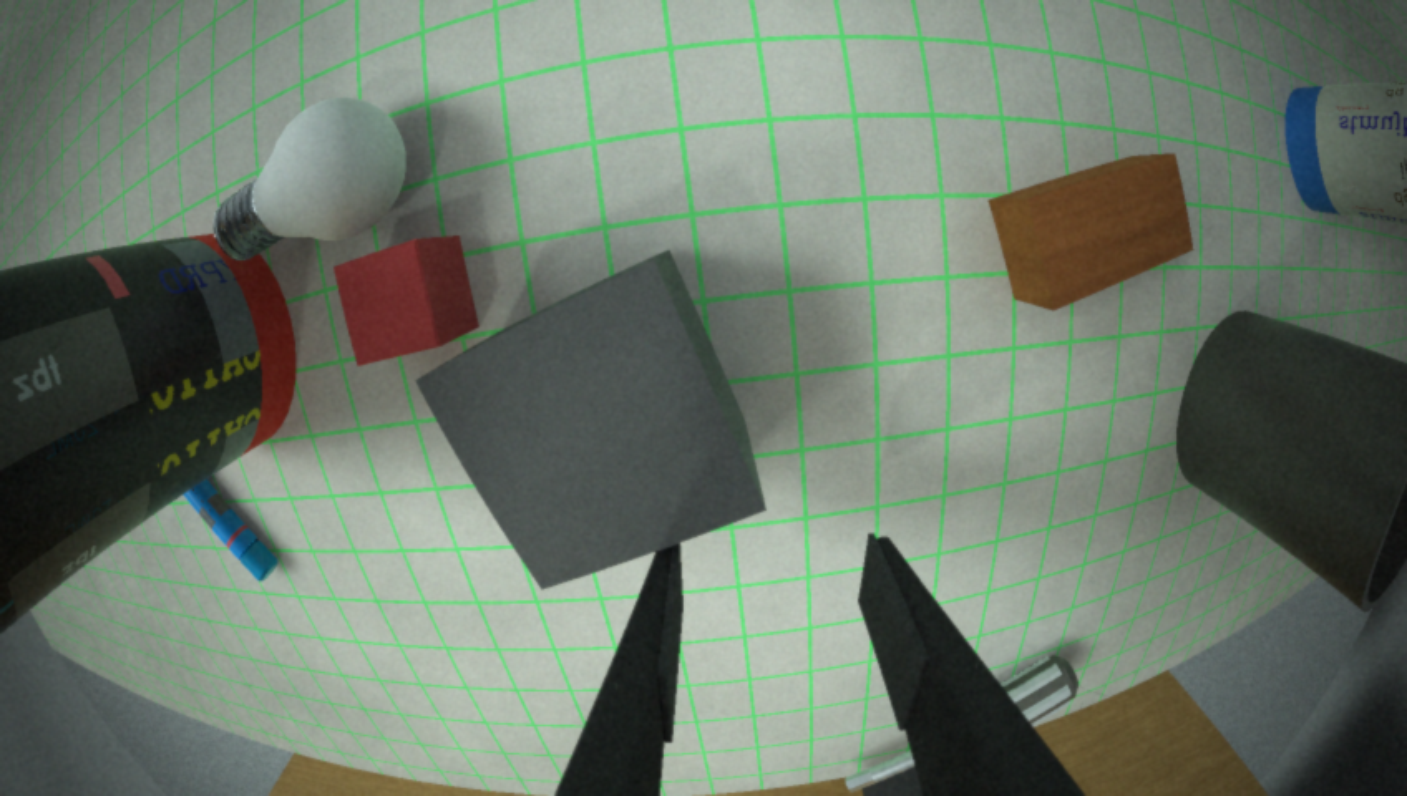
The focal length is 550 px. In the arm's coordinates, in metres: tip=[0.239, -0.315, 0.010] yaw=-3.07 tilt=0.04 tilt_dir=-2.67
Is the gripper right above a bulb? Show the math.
Bulb: at (317, 179)
Going straight down, the gripper lands at: (754, 482)
Offset right in the image ≈ -0.085 m
Offset up in the image ≈ 0.077 m
Image right, in the arm's axes = (cos(yaw), sin(yaw)) = (cos(-3.07), sin(-3.07)) = (-0.997, -0.072)
Image up, in the arm's axes = (-sin(yaw), cos(yaw)) = (0.072, -0.997)
Move = offset right × image right + offset up × image up = -0.085 × (-0.997, -0.072) + 0.077 × (0.072, -0.997) = (0.090, -0.071) m
Goal = tip + move = (0.239, -0.315) + (0.090, -0.071) = (0.329, -0.386) m
Distance to move = √(0.090² + (-0.071)²) = 0.115 m
Lined up (within 0.02 m)? 0.115 ≥ 0.02, so no
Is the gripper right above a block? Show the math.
Block: at (1092, 229)
Going straight down, the gripper lands at: (754, 482)
Offset right in the image ≈ 0.075 m
Offset up in the image ≈ 0.066 m
Image right, in the arm's axes = (cos(yaw), sin(yaw)) = (cos(-3.07), sin(-3.07)) = (-0.997, -0.072)
Image up, in the arm's axes = (-sin(yaw), cos(yaw)) = (0.072, -0.997)
Move = offset right × image right + offset up × image up = 0.075 × (-0.997, -0.072) + 0.066 × (0.072, -0.997) = (-0.070, -0.071) m
Goal = tip + move = (0.239, -0.315) + (-0.070, -0.071) = (0.169, -0.386) m
Distance to move = √((-0.070)² + (-0.071)²) = 0.100 m
Lined up (within 0.02 m)? 0.100 ≥ 0.02, so no
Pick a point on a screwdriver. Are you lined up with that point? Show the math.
Screwdriver: at (1027, 690)
Going straight down, the gripper lands at: (754, 482)
Offset right in the image ≈ 0.096 m
Offset up in the image ≈ -0.081 m
Image right, in the arm's axes = (cos(yaw), sin(yaw)) = (cos(-3.07), sin(-3.07)) = (-0.997, -0.072)
Image up, in the arm's axes = (-sin(yaw), cos(yaw)) = (0.072, -0.997)
Move = offset right × image right + offset up × image up = 0.096 × (-0.997, -0.072) + (-0.081) × (0.072, -0.997) = (-0.102, 0.074) m
Goal = tip + move = (0.239, -0.315) + (-0.102, 0.074) = (0.137, -0.241) m
Distance to move = √((-0.102)² + 0.074²) = 0.126 m
Lined up (within 0.02 m)? 0.126 ≥ 0.02, so no
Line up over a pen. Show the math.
Pen: at (231, 531)
Going straight down, the gripper lands at: (754, 482)
Offset right in the image ≈ -0.168 m
Offset up in the image ≈ -0.017 m
Image right, in the arm's axes = (cos(yaw), sin(yaw)) = (cos(-3.07), sin(-3.07)) = (-0.997, -0.072)
Image up, in the arm's axes = (-sin(yaw), cos(yaw)) = (0.072, -0.997)
Move = offset right × image right + offset up × image up = -0.168 × (-0.997, -0.072) + (-0.017) × (0.072, -0.997) = (0.166, 0.029) m
Goal = tip + move = (0.239, -0.315) + (0.166, 0.029) = (0.405, -0.286) m
Distance to move = √(0.166² + 0.029²) = 0.169 m
Lined up before the move (within 0.02 m)? 0.169 ≥ 0.02, so no
